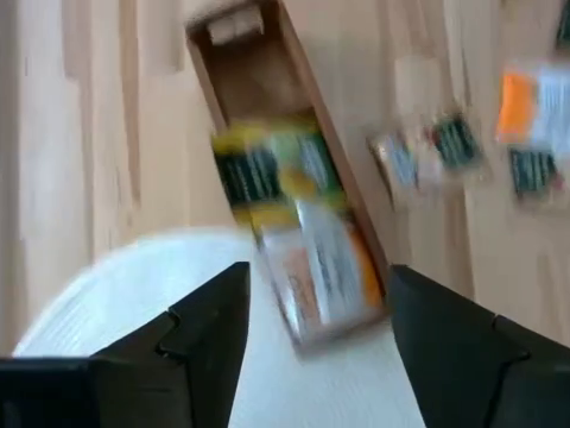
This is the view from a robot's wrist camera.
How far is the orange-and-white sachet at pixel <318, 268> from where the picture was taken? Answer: Maybe 228 mm.
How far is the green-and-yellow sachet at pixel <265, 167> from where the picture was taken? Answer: Maybe 255 mm.
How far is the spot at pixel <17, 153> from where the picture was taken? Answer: Maybe 355 mm.
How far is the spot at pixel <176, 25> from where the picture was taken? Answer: Maybe 348 mm.
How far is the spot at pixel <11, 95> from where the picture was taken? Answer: Maybe 363 mm.
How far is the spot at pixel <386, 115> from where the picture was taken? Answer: Maybe 313 mm.
